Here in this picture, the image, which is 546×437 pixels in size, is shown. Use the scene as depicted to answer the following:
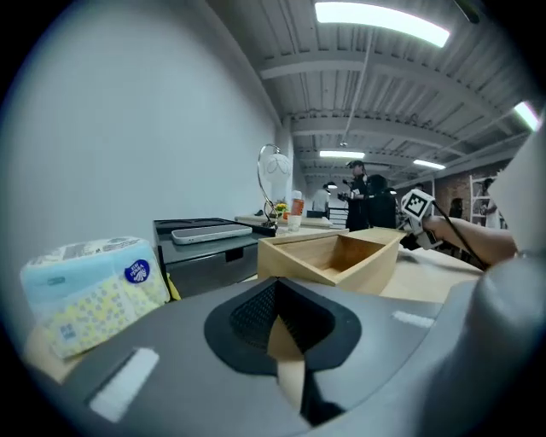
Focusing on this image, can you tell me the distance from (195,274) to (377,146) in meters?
4.891

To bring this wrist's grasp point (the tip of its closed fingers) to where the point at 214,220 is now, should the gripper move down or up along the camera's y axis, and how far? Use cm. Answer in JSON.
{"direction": "up", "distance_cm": 4.2}

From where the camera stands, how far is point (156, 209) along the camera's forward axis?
603 millimetres

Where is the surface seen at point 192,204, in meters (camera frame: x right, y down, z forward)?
(-0.611, -0.093, 0.862)

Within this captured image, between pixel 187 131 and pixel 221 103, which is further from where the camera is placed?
pixel 221 103

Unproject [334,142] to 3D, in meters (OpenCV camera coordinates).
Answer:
(1.853, -2.307, 3.435)

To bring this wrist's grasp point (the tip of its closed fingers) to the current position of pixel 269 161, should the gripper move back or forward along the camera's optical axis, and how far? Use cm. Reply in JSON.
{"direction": "forward", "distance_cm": 40.2}

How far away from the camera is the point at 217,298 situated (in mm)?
70

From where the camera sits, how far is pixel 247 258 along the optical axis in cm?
21.2

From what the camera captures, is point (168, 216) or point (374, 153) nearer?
point (168, 216)

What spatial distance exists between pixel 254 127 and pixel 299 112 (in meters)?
1.716

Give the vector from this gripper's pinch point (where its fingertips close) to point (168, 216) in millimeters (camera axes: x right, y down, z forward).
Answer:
(-681, -57, 573)

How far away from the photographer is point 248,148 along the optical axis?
5.074 feet

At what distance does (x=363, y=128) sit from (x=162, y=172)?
363.2 cm

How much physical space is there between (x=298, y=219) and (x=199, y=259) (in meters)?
0.516

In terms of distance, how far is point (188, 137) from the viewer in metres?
0.734

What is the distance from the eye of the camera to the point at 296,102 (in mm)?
2218

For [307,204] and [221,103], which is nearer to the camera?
[221,103]

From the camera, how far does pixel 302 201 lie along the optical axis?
60.9 centimetres

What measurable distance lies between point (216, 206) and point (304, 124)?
9.647ft

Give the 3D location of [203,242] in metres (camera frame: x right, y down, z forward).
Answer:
(-0.117, 0.043, 0.195)

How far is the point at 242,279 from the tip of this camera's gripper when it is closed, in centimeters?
12.5

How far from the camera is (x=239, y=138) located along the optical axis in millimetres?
1326

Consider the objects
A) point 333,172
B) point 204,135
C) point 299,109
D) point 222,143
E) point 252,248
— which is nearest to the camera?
point 252,248

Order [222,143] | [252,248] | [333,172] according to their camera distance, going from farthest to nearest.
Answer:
[333,172]
[222,143]
[252,248]

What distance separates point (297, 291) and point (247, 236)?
18.8cm

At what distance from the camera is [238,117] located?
4.100 ft
